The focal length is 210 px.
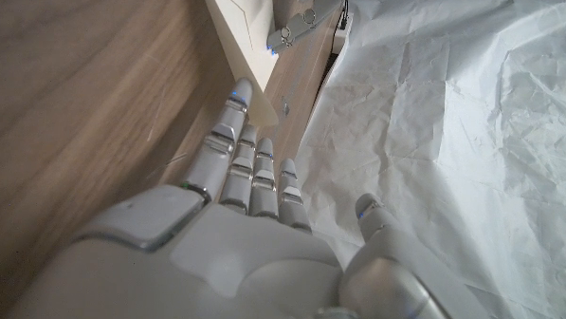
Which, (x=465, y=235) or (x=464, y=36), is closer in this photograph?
(x=465, y=235)

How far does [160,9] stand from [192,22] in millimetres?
27

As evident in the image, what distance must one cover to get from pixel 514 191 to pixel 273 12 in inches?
26.29

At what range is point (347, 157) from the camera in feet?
1.949

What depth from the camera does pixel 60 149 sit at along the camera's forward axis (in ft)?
0.296

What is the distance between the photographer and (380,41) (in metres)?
0.764

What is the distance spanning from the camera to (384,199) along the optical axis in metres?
0.516

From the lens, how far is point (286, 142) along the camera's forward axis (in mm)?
488

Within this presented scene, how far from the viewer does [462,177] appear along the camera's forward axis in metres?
0.503

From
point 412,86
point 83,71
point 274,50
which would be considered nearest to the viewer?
point 83,71

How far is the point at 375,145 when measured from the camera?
57.7cm

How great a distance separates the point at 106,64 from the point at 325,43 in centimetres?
64.9

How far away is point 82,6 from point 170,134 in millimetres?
73

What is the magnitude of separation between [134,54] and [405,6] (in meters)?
0.994

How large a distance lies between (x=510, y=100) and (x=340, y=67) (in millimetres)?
486

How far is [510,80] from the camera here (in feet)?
2.075

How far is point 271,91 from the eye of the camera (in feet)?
1.029

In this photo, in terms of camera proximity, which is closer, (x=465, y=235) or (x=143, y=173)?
(x=143, y=173)

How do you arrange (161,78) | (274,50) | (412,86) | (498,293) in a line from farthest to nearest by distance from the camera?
(412,86)
(498,293)
(274,50)
(161,78)

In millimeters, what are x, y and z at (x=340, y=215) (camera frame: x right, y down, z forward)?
(150, 134, 541)

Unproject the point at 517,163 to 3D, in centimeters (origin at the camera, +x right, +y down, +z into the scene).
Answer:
(59.1, 1.1, 53.0)

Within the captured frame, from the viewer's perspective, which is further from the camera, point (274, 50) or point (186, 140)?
point (274, 50)

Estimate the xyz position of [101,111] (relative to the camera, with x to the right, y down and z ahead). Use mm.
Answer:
(-87, -21, 102)
